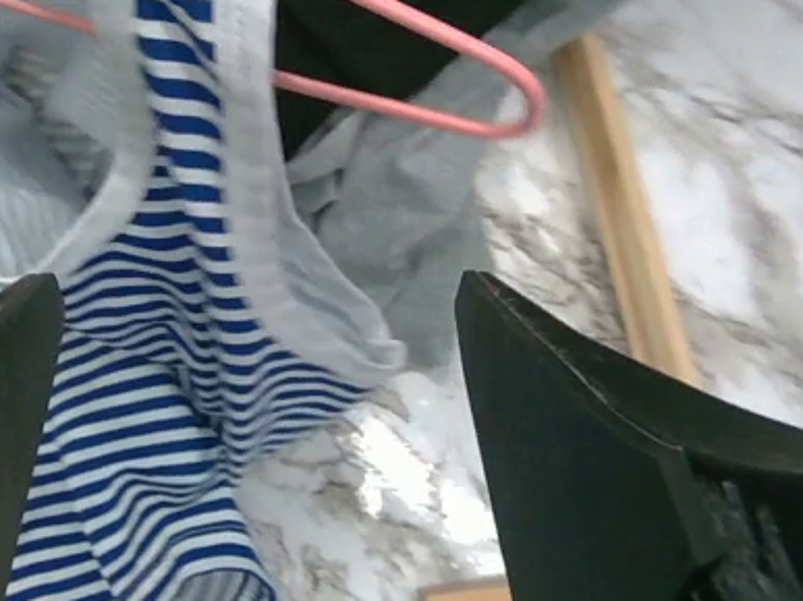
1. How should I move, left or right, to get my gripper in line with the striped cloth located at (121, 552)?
Left.
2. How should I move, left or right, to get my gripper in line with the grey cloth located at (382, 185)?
Right.
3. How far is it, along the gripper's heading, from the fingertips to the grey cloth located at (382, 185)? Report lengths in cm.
19.3cm.
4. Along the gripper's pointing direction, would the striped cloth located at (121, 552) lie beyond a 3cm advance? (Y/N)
N.
